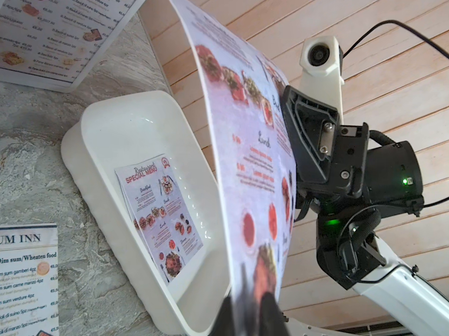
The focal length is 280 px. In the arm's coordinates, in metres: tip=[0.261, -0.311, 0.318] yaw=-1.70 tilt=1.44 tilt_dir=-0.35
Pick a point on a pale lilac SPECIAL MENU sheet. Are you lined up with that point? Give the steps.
Pale lilac SPECIAL MENU sheet: pixel (243, 80)
Where the gripper would land if lowered vertically: left of the image
Error right in the image ≈ -0.035 m (measured in the arm's xy plane; from this camera angle, the point appears right of the landing spot)
Error up in the image ≈ 0.072 m
Image right, in the arm's axes = (cos(yaw), sin(yaw)) = (cos(-1.70), sin(-1.70)) = (-0.129, -0.992)
Image up, in the arm's axes = (-sin(yaw), cos(yaw)) = (0.992, -0.129)
Move = error right × image right + error up × image up = -0.035 × (-0.129, -0.992) + 0.072 × (0.992, -0.129) = (0.076, 0.025) m
Goal = tip + move = (0.261, -0.311) + (0.076, 0.025) = (0.337, -0.286) m
Distance to move = √(0.076² + 0.025²) = 0.080 m
Lined up (within 0.02 m)? 0.080 ≥ 0.02, so no
